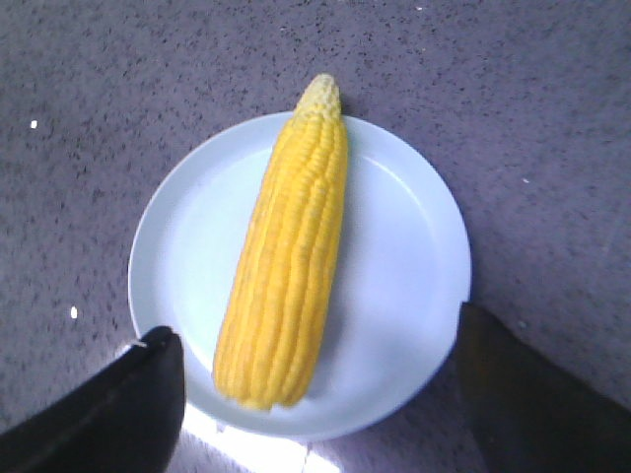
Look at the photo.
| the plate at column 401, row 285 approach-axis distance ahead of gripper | 14.1 cm |
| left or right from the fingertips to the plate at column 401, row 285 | Right |
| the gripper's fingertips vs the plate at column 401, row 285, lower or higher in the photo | Lower |
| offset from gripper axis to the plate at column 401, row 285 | Right by 4.5 cm, down by 5.4 cm |
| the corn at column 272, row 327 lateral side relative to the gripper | Left |
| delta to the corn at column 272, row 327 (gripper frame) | Left by 2.2 cm, down by 5.2 cm, forward by 9.5 cm |
